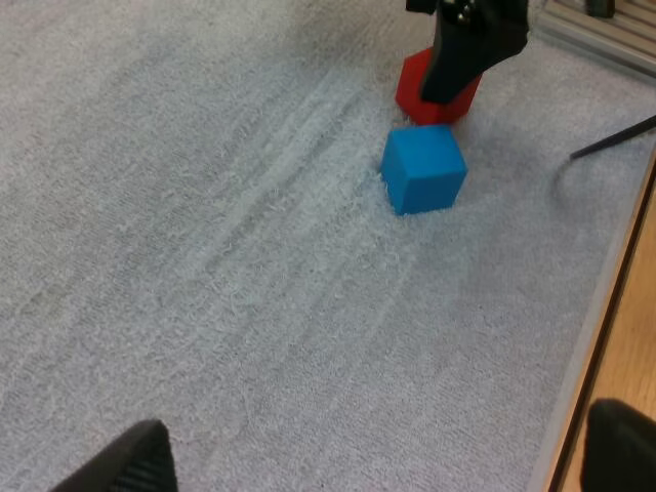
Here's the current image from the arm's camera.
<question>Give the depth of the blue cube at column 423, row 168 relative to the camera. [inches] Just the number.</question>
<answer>14.7</answer>
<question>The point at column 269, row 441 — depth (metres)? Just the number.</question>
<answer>0.317</answer>
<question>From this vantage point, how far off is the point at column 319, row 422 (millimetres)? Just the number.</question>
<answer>324</answer>
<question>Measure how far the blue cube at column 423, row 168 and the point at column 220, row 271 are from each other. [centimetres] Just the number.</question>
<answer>13.5</answer>
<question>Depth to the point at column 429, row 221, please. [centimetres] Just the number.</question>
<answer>39.8</answer>
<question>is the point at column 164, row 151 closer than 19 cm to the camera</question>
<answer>no</answer>
